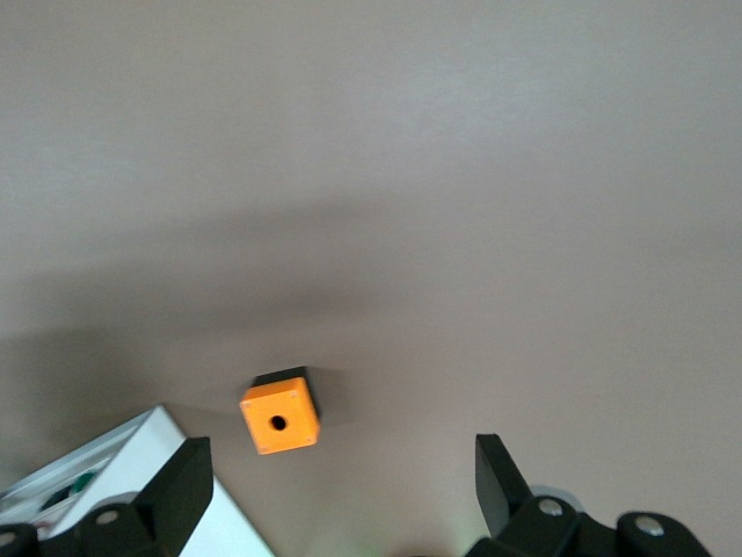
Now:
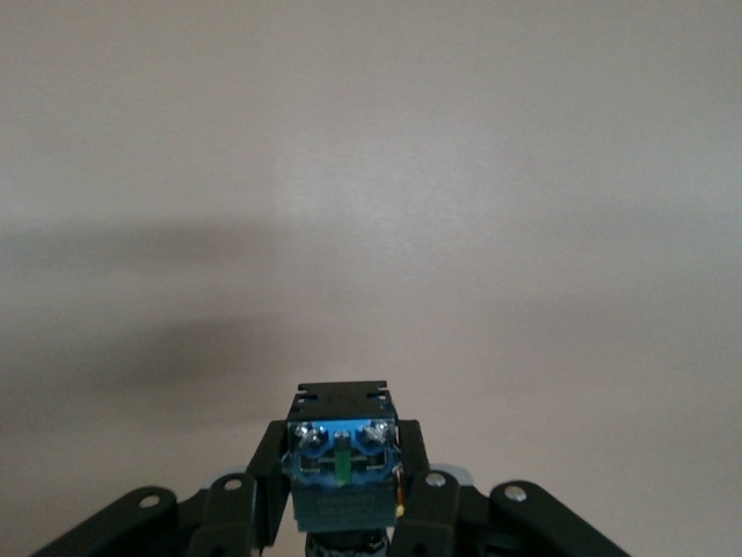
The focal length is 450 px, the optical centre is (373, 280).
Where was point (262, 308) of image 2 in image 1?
[276, 135]
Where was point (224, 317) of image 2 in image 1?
[252, 144]
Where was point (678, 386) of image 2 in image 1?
[618, 178]
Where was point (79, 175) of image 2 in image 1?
[151, 55]
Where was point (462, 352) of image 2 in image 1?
[423, 158]
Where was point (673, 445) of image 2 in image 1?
[616, 229]
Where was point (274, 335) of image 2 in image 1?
[286, 154]
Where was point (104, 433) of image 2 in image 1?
[191, 228]
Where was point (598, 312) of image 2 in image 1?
[536, 118]
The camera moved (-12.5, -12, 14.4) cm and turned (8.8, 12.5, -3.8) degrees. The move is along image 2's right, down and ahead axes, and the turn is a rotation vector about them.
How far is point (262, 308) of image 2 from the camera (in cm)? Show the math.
Match in image 1: (276, 135)
Lens distortion: small
Corrected for the turn = (276, 135) rotated by (-8.8, -12.5, 3.8) degrees = (181, 191)
Shift in y = 191 - 308 = -117 px
Pixels from centre = 191 - 280 = -89 px
Depth = (focal length * move down - pixels from centre * move ahead) / shift = (450 * (-12) - (-89) * 14.4) / (-117) = (-5400 - (-1281.6)) / (-117) = -4118.4 / (-117) = 35.2 cm
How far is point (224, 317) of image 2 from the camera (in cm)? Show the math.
Match in image 1: (252, 144)
Lens distortion: small
Corrected for the turn = (252, 144) rotated by (-8.8, -12.5, 3.8) degrees = (153, 197)
Shift in y = 197 - 317 = -120 px
Pixels from centre = 197 - 280 = -83 px
Depth = (focal length * move down - pixels from centre * move ahead) / shift = (450 * (-12) - (-83) * 14.4) / (-120) = (-5400 - (-1195.2)) / (-120) = -4204.8 / (-120) = 35.0 cm
